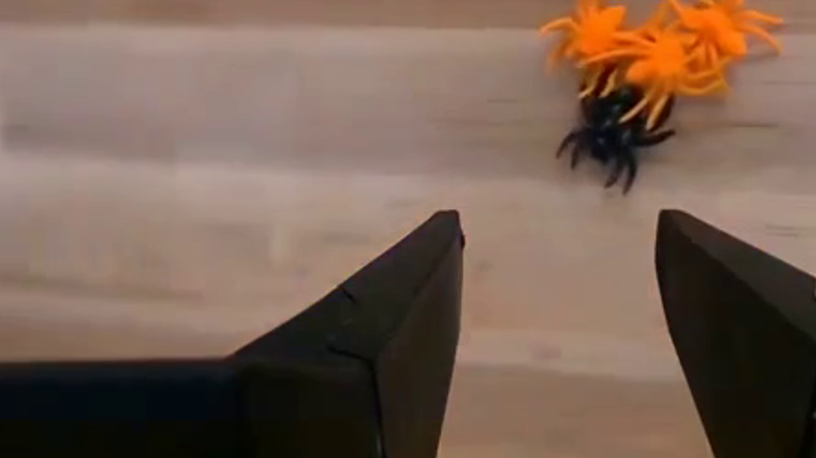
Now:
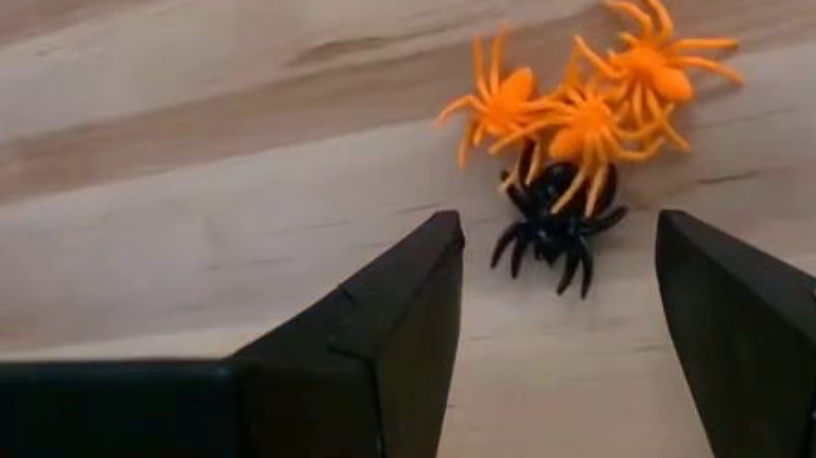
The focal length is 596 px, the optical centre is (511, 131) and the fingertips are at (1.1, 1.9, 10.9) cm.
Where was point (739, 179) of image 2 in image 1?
[760, 127]
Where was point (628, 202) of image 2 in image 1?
[676, 128]
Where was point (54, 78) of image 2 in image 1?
out of view
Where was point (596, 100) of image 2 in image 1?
[672, 42]
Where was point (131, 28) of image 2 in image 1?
out of view
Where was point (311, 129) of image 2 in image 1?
[422, 17]
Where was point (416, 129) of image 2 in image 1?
[517, 35]
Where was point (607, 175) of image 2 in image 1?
[666, 102]
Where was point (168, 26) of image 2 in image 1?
out of view
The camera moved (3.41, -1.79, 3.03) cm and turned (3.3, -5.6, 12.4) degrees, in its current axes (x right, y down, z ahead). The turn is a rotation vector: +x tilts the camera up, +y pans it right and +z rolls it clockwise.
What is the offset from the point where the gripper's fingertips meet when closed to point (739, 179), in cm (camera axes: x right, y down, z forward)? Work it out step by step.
Match in image 1: (760, 127)
Lens distortion: small
Corrected for the turn = (760, 127) rotated by (-3.3, 5.6, -12.4) degrees = (827, 99)
Parallax in x = 827 - 739 = 88 px
Pixels from centre = 827 - 511 = 316 px
Depth = (focal length × move right - pixels from centre × move ahead) / parallax = (596 × 3.41 - 316 × 3.03) / 88 = (2032.36 - 957.48) / 88 = 1074.88 / 88 = 12.2 cm
Right of the camera = (x - centre x) × depth / focal length = (739 - 511) × 12.2 / 596 = 4.7 cm
Down from the camera = (y - centre y) × depth / focal length = (179 - 131) × 12.2 / 596 = 1.0 cm
Offset = (right, down, depth) - fingertips = (4.7, 1.0, 12.2) - (1.1, 1.9, 10.9) = (3.6, -0.9, 1.3) cm
If I closed now, would that point be between the fingertips? no
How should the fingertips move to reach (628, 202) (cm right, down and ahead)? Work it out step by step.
Match in image 1: (676, 128)
Lens distortion: small
Corrected for the turn = (676, 128) rotated by (-3.3, 5.6, -12.4) degrees = (739, 120)
Parallax in x = 739 - 628 = 111 px
Pixels from centre = 739 - 511 = 228 px
Depth = (focal length × move right - pixels from centre × move ahead) / parallax = (596 × 3.41 - 228 × 3.03) / 111 = (2032.36 - 690.84) / 111 = 1341.52 / 111 = 12.1 cm
Right of the camera = (x - centre x) × depth / focal length = (628 - 511) × 12.1 / 596 = 2.4 cm
Down from the camera = (y - centre y) × depth / focal length = (202 - 131) × 12.1 / 596 = 1.4 cm
Offset = (right, down, depth) - fingertips = (2.4, 1.4, 12.1) - (1.1, 1.9, 10.9) = (1.3, -0.5, 1.2) cm
If I closed now, would that point be between the fingertips? maybe
